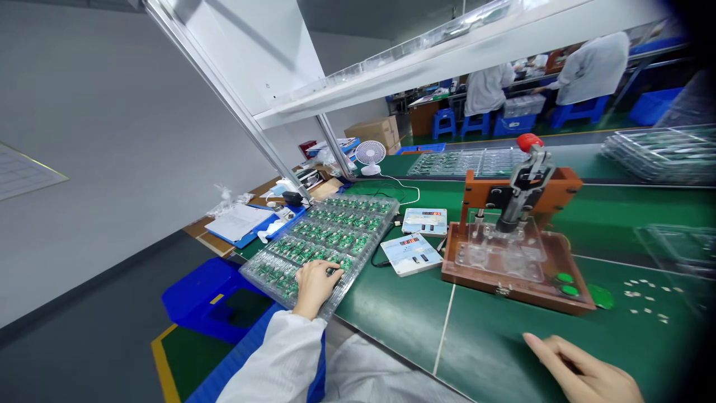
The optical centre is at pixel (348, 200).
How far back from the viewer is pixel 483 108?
2.58 m

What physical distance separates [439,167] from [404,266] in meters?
0.67

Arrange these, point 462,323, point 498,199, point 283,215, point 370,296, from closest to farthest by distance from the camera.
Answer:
point 498,199, point 462,323, point 370,296, point 283,215

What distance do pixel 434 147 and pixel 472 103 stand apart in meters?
1.29

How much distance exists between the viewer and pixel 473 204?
0.31 meters

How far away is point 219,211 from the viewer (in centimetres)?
104.6

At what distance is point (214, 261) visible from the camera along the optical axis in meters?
1.06

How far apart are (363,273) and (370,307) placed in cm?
9.7

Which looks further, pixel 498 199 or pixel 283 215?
pixel 283 215

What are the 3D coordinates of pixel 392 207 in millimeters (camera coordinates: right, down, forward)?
(153, 30, 606)

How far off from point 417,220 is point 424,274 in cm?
19.9

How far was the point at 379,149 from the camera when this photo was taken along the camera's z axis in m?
0.88

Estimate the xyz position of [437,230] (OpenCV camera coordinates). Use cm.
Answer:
(24.9, 10.8, 48.7)

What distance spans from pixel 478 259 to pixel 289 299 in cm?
42.8

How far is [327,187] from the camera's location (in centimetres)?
100.5

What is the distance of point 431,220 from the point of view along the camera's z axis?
520 mm

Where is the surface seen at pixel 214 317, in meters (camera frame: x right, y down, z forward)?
(-0.692, 0.798, 0.906)

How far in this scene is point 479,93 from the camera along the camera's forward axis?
2.50 m

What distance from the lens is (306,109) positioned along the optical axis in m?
0.44

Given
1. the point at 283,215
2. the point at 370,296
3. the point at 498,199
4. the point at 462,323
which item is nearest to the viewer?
the point at 498,199

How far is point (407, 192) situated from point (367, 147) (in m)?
0.38

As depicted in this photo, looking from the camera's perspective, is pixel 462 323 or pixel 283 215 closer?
pixel 462 323
